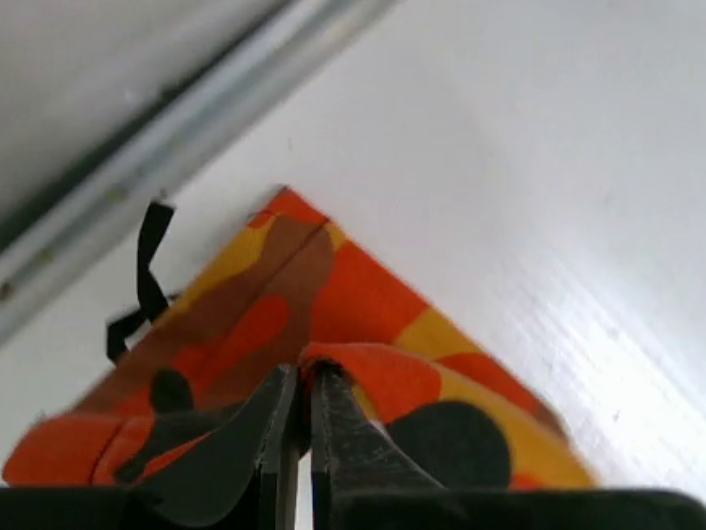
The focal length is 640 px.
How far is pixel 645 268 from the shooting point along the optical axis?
28.3 centimetres

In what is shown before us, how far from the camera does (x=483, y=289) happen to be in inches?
11.07

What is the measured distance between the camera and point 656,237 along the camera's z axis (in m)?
0.283

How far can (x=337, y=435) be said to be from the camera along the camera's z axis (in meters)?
0.097

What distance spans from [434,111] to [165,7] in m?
0.135

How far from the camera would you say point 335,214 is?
11.01 inches

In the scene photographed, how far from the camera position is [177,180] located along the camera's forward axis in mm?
283

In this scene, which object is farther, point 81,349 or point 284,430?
point 81,349

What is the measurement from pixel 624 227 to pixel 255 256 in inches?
6.35

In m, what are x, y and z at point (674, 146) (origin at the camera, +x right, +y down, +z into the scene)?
(0.140, -0.051, 0.284)

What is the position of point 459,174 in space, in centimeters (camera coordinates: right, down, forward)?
(4.6, -3.9, 28.1)

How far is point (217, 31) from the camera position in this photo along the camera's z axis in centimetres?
31.9

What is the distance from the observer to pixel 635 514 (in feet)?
0.106

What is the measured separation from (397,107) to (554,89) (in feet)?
0.224

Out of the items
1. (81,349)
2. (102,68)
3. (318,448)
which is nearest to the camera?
(318,448)

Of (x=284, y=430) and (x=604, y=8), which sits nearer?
(x=284, y=430)

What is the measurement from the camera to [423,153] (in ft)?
0.920

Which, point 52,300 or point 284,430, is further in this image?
point 52,300

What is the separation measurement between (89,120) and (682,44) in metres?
0.276

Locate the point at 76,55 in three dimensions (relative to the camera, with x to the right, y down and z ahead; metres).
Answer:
(-0.128, -0.097, 0.295)

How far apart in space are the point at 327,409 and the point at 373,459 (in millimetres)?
25

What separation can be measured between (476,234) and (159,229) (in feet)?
0.457

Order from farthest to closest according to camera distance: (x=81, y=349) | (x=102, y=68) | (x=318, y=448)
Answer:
1. (x=102, y=68)
2. (x=81, y=349)
3. (x=318, y=448)
